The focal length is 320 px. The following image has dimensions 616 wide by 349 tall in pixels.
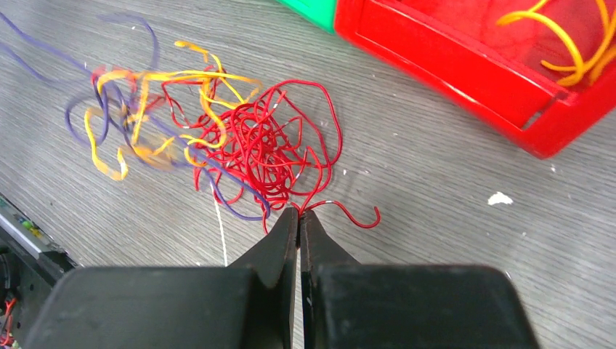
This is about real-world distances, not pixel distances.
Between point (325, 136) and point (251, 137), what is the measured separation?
4.7 cm

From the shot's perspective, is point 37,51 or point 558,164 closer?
point 558,164

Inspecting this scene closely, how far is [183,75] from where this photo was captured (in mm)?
250

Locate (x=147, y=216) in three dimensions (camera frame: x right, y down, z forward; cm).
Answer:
(-12.8, 3.1, 25.5)

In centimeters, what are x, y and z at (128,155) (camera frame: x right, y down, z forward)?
(-15.2, -2.0, 27.0)

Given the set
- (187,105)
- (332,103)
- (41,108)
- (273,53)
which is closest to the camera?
(332,103)

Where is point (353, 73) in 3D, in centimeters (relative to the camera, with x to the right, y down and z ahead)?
(3.1, -6.5, 19.5)

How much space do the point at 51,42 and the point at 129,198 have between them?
0.700 ft

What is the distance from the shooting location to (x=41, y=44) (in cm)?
33.9

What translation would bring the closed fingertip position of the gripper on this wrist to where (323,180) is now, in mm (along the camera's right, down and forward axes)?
(15, -17, 48)

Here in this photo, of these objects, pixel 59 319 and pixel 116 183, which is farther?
pixel 116 183

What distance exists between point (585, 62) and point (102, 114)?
34.7 cm

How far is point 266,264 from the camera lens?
8.2cm

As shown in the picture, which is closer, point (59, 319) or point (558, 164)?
point (59, 319)

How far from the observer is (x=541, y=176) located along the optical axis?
152 mm

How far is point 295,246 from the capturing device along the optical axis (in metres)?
0.103

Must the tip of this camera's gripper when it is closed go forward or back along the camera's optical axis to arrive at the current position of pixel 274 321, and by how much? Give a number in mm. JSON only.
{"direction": "back", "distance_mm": 97}

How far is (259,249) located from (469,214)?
0.398 ft

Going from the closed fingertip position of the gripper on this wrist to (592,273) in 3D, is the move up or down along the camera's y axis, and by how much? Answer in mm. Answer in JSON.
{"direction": "down", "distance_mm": 25}

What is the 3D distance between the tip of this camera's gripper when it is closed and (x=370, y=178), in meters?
0.058

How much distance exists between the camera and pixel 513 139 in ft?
0.439

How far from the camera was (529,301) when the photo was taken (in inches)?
5.92

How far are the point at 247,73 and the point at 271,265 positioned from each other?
0.179m

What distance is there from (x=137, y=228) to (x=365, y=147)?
19.8 centimetres

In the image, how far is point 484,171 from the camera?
0.162 meters

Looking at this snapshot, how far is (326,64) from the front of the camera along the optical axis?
7.99 inches

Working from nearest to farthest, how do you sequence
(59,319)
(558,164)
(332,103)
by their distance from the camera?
(59,319), (558,164), (332,103)
